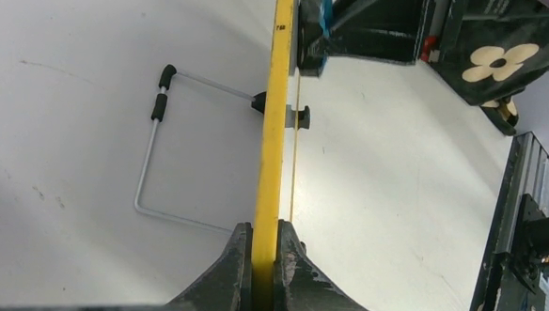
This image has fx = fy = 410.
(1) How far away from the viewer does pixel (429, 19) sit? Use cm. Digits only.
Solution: 28.4
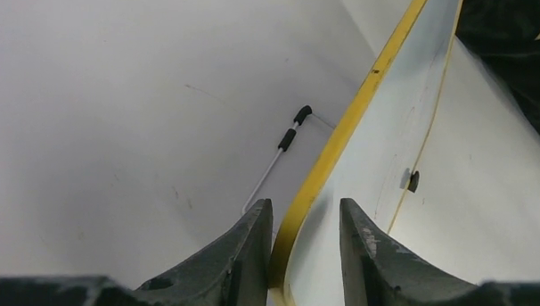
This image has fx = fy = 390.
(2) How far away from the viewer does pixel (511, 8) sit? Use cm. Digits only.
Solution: 57.0
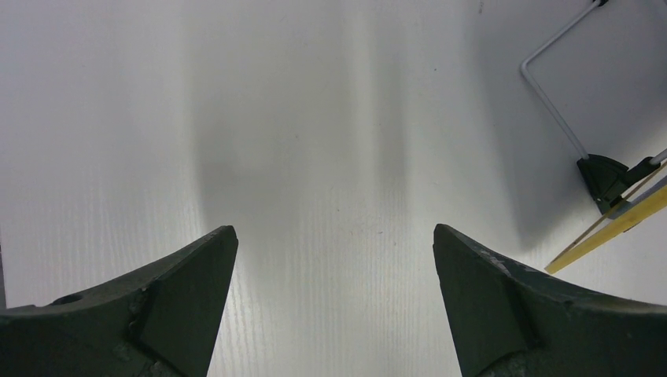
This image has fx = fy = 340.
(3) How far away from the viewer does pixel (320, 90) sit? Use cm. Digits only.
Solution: 24.5
